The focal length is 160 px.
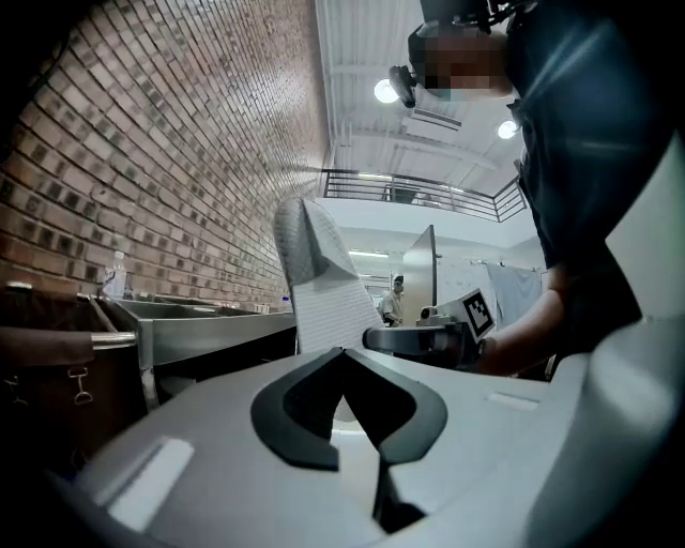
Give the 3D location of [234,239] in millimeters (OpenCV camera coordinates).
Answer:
(-721, -225, 963)

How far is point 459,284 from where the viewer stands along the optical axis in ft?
6.07

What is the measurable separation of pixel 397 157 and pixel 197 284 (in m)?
5.57

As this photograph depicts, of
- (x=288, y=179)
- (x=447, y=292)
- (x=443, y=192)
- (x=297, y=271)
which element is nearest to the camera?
(x=297, y=271)

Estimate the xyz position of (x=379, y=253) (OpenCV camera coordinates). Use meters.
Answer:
(1.007, -0.525, 4.275)

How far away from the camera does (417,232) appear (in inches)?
109.56

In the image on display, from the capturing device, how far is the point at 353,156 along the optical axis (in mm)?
4253

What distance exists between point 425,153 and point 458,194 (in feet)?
6.41

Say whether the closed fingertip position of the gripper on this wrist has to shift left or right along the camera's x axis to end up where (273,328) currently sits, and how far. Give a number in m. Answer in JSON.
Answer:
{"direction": "left", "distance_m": 0.272}

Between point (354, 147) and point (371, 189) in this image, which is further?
point (354, 147)

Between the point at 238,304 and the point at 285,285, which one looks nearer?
the point at 238,304

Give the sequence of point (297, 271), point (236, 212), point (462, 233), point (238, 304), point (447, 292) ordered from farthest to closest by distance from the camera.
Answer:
point (462, 233)
point (447, 292)
point (238, 304)
point (236, 212)
point (297, 271)

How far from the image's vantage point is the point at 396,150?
400.2 centimetres

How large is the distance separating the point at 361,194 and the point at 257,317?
348.8 cm

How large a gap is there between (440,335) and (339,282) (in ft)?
0.48

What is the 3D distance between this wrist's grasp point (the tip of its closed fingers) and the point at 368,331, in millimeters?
93

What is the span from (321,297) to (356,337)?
6.6 centimetres

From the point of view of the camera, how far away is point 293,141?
1600 mm

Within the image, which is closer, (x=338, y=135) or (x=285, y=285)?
(x=285, y=285)

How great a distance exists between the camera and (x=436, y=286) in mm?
1112

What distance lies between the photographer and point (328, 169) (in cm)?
324.0

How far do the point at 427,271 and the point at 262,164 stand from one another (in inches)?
64.38

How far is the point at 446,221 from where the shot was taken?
2.79 meters

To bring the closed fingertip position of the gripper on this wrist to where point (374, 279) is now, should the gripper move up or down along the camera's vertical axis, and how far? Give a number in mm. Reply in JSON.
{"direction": "down", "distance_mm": 220}

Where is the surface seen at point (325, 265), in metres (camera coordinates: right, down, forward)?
(-0.019, -0.008, 0.192)

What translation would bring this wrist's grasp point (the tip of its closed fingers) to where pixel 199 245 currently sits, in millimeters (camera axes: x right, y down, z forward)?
(-744, -193, 562)

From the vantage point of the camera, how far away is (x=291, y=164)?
65.95 inches
